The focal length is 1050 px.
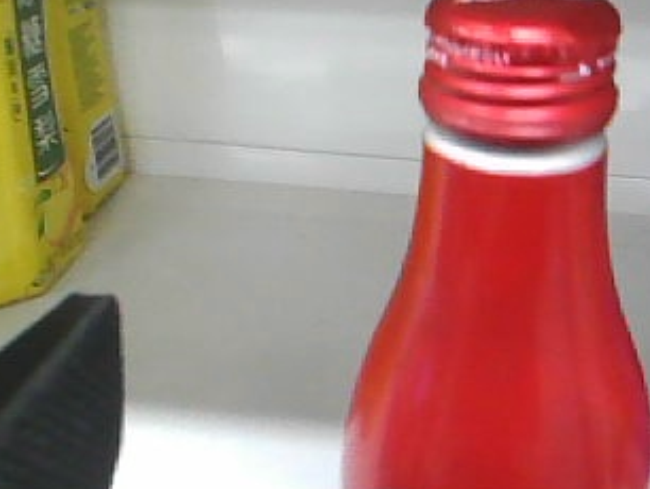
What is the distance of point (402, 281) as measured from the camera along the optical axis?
0.163 m

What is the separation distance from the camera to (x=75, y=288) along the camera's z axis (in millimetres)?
436

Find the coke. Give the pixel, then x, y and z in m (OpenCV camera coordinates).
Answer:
(504,339), at (0.025, 0.013, 0.148)

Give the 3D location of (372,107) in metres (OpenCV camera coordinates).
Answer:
(0.022, -0.063, 0.482)

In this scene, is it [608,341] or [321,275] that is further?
[321,275]

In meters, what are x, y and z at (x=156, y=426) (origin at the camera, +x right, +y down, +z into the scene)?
(-0.054, 0.058, 0.358)

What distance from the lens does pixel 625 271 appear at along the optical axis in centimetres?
43.5

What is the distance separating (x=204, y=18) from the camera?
0.478m

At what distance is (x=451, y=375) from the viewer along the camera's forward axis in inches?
5.99

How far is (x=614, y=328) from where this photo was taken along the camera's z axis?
155 mm

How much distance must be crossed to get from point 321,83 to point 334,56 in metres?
0.015

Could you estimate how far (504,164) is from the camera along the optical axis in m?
0.140

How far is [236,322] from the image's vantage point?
0.410 metres

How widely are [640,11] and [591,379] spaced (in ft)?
1.044

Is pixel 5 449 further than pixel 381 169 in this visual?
No

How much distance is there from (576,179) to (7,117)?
294 millimetres

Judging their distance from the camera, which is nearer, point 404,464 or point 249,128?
point 404,464

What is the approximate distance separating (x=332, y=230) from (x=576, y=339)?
12.71 inches
